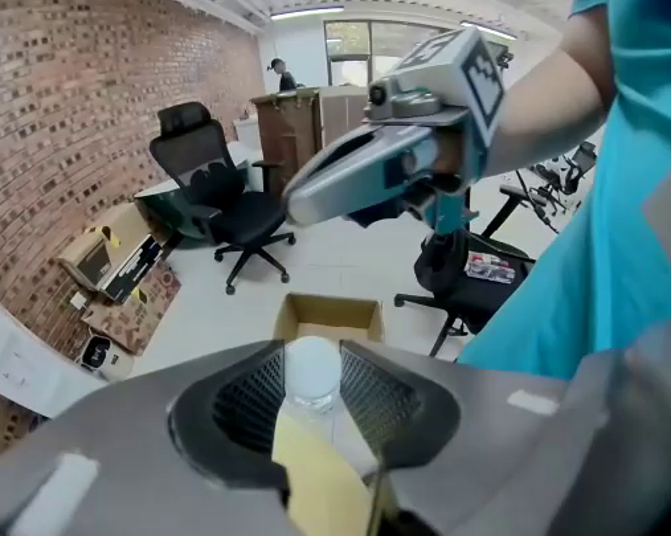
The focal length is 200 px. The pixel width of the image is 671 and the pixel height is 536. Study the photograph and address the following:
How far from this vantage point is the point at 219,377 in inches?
2.48

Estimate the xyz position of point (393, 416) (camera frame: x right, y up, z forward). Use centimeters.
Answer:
(2.5, -6.1, 7.3)

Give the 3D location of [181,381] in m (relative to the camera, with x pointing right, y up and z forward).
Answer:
(-0.054, -0.043, 0.055)

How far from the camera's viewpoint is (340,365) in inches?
4.20

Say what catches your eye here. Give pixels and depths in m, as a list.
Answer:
- white-capped bottle (310, 372): 0.104 m

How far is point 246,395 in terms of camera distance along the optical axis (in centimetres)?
7.1

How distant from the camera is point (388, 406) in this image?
0.076 m

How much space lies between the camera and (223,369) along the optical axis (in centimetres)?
6.8

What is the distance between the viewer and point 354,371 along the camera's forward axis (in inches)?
3.91

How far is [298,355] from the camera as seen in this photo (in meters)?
0.105

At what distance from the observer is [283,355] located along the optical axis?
0.335 ft
